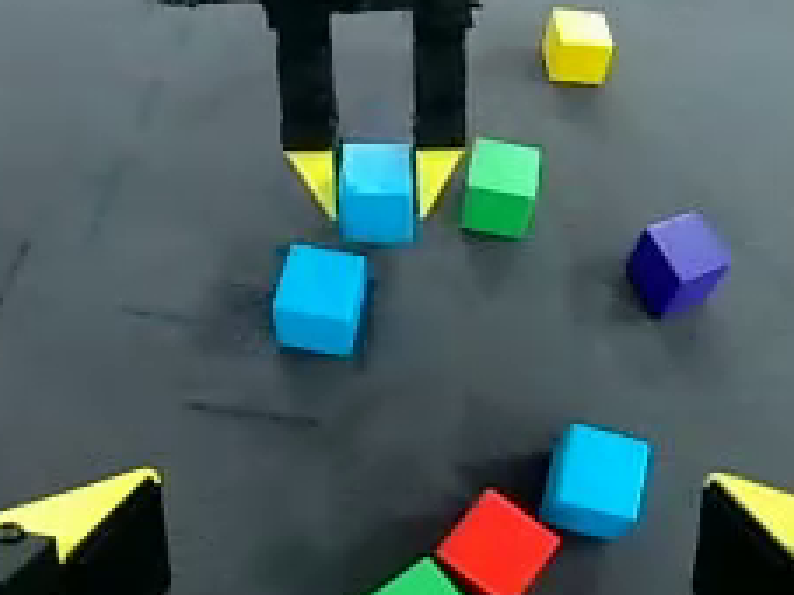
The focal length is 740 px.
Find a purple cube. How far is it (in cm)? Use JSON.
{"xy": [680, 260], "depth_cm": 29.7}
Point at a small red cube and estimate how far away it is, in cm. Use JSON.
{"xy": [501, 547], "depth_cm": 22.2}
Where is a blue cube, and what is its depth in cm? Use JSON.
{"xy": [592, 495], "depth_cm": 23.4}
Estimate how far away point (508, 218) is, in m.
0.326
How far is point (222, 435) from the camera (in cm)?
26.6
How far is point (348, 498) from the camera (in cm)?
25.5
